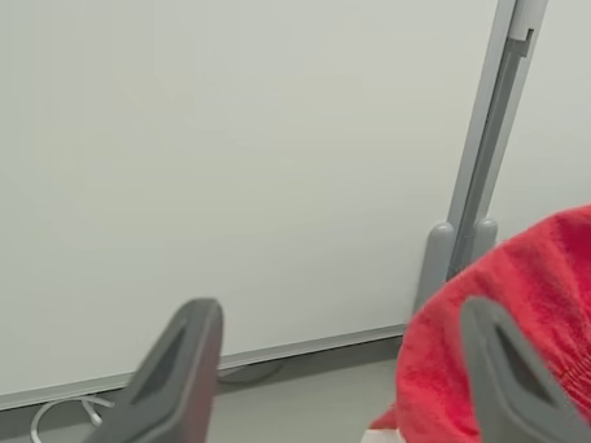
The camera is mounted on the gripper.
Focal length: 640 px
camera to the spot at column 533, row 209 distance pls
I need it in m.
0.899
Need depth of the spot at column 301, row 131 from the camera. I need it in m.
0.712
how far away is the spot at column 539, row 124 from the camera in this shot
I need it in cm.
83.9
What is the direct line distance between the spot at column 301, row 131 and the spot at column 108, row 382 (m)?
0.368
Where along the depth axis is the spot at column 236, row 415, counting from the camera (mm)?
818
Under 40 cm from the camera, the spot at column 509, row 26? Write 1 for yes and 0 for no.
0
